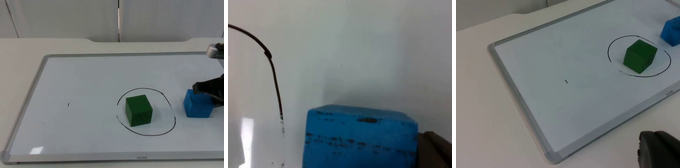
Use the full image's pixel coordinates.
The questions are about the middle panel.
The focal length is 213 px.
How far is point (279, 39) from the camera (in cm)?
15.9
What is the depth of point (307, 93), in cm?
15.4
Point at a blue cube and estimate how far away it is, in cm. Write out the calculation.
Pixel: (361, 138)
Edge pixels: (305, 136), (417, 136)
Span in pixels = 417 − 305 = 112 px
Actual span ≈ 5.2 cm
Depth = focal length × actual span ÷ span in pixels = 213 × 5.2 ÷ 112 = 9.9 cm
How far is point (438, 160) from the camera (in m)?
0.087
